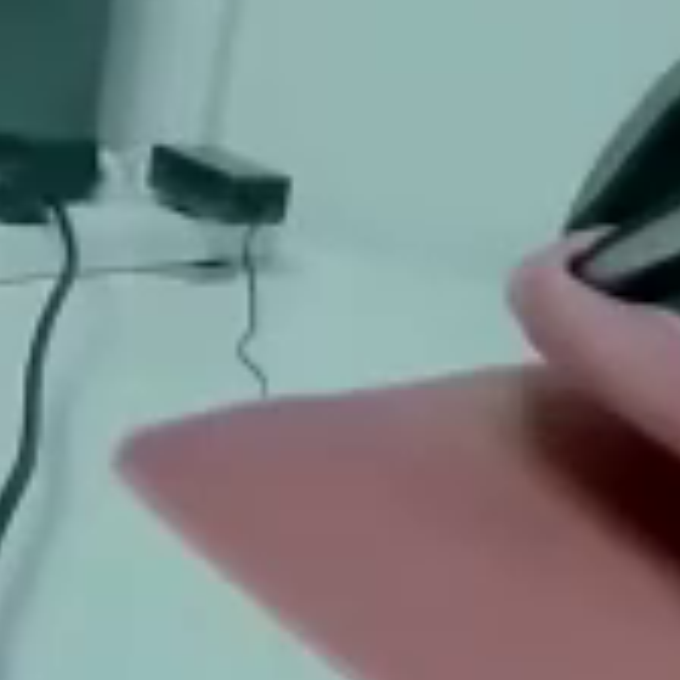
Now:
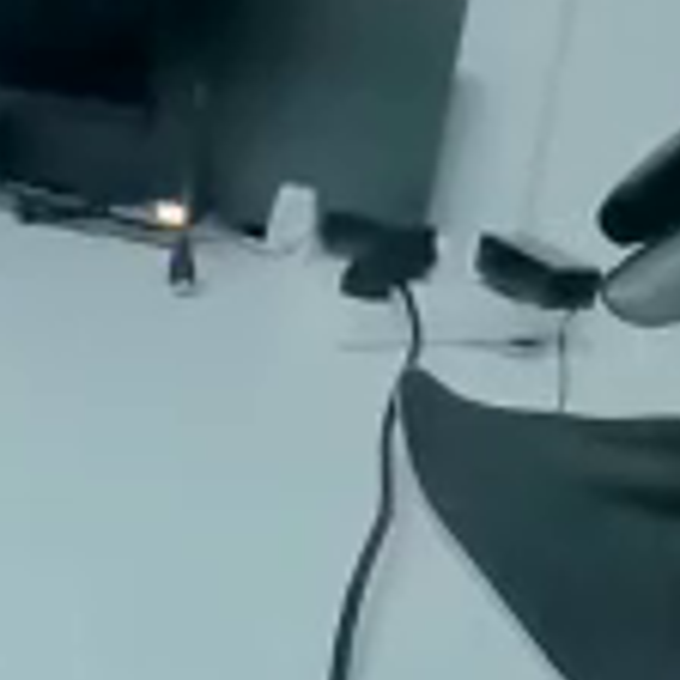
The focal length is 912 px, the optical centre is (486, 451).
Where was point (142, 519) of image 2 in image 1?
out of view
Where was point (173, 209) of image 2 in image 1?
out of view
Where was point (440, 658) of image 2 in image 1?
[95, 641]
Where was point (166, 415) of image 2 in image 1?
out of view
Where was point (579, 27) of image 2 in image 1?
out of view
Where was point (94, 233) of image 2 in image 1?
out of view
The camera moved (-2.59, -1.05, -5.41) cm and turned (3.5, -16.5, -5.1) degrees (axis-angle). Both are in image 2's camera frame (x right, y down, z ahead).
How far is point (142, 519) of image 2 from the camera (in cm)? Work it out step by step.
In image 1: out of view, so can't triangulate
Depth by eye ≈ 36.1 cm
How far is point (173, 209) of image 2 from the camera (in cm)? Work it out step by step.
In image 1: out of view, so can't triangulate
Depth by eye ≈ 80.5 cm
